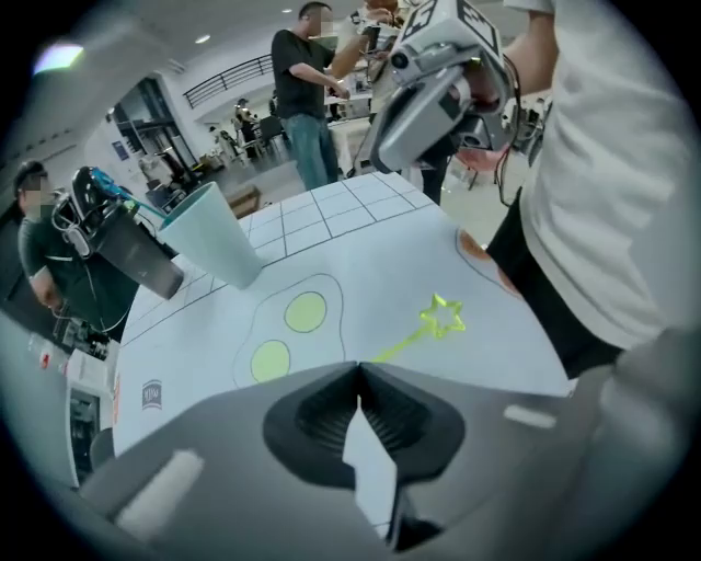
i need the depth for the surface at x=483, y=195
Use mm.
1532mm.

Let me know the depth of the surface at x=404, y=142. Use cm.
I'd say 9cm.

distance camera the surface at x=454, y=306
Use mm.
The depth is 150mm.

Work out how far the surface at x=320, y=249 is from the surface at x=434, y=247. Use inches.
My estimate is 6in.

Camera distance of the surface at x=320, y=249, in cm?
About 22cm.

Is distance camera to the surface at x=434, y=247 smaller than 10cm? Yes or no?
no

